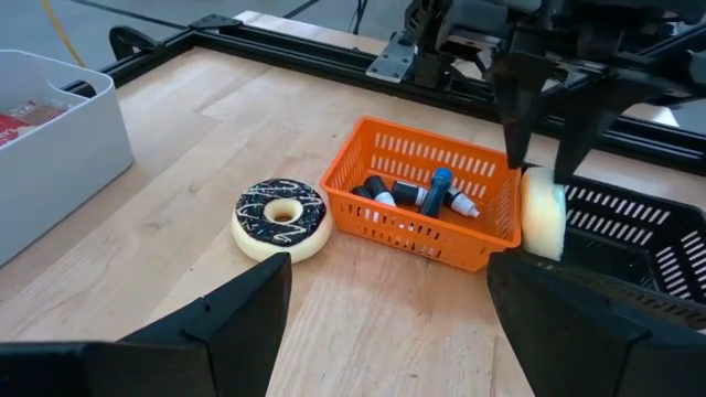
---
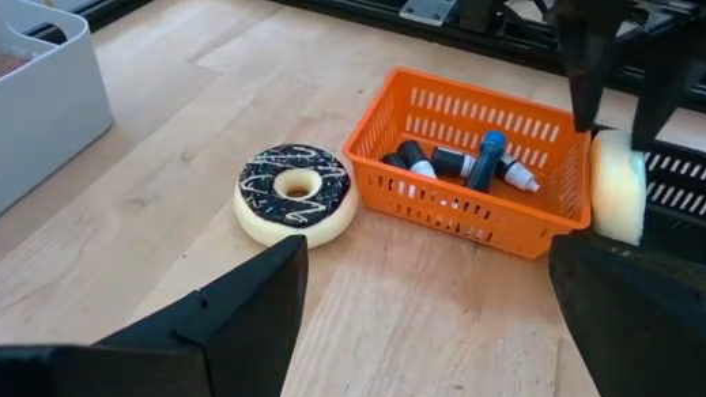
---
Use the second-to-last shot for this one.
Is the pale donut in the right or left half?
right
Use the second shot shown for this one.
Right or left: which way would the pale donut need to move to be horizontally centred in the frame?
left
